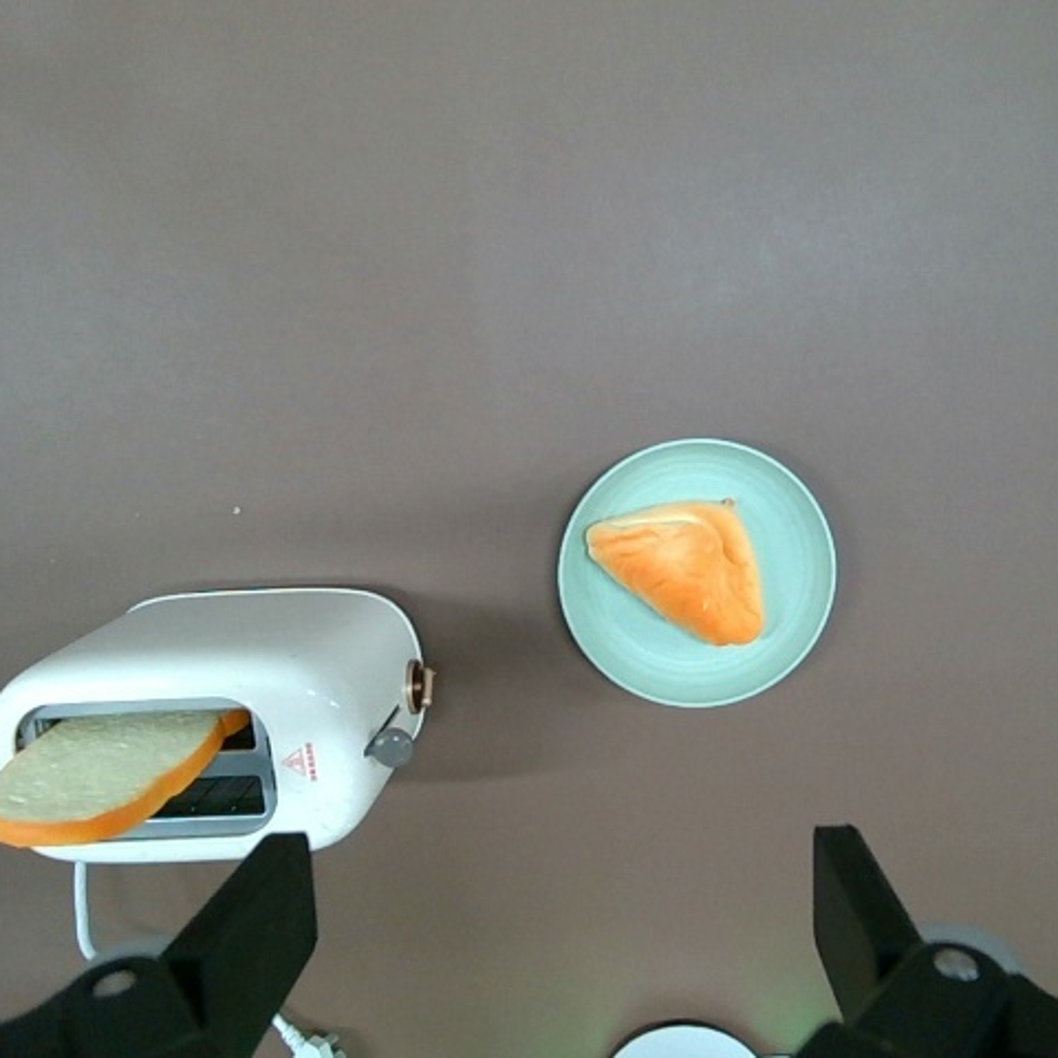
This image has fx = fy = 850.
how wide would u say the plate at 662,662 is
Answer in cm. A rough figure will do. ~20 centimetres
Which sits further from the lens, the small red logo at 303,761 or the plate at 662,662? the plate
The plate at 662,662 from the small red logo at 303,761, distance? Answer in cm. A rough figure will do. ~27 centimetres
